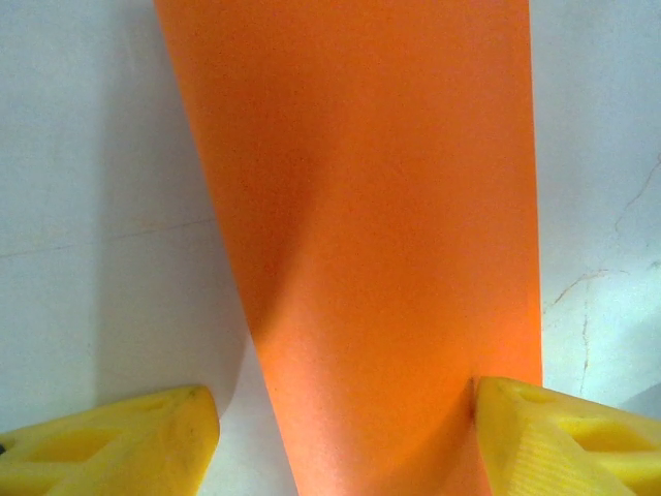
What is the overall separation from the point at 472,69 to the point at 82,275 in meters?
0.095

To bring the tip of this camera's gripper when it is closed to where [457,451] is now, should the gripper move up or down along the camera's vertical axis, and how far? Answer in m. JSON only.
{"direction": "down", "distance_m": 0.025}

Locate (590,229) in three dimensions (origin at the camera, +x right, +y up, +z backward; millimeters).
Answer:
(84, 6, -130)

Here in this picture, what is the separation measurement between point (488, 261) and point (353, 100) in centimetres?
5.7

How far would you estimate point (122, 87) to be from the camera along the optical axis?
7.1cm

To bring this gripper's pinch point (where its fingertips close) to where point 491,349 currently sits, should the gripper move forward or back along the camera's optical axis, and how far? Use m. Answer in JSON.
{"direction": "forward", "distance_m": 0.023}

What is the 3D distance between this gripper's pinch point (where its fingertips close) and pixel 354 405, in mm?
8

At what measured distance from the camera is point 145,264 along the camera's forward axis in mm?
79

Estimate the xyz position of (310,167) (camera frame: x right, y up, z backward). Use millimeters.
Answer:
(-4, 16, -83)

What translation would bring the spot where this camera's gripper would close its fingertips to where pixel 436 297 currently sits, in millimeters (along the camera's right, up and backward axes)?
(25, 22, -10)

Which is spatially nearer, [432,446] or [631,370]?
[432,446]

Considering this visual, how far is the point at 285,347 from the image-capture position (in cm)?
9.0

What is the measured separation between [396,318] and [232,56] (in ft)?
0.220

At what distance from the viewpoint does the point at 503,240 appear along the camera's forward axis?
0.111 m

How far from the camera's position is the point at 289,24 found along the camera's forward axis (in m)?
0.076

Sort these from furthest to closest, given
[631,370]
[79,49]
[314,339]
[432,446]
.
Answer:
[631,370], [432,446], [314,339], [79,49]

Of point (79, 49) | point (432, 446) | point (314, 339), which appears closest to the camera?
point (79, 49)

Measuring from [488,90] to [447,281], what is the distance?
4.8 cm

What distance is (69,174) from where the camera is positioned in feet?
0.233

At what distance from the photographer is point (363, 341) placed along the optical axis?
9.6 centimetres

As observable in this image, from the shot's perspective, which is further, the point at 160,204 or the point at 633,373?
the point at 633,373

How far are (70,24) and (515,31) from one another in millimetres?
96

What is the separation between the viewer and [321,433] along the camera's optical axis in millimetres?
99

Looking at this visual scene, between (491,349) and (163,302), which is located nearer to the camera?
(163,302)

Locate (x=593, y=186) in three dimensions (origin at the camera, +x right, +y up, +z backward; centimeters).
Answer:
(8.2, 1.9, -12.6)

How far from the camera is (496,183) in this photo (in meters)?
0.105

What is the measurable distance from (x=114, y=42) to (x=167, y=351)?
5.9 centimetres
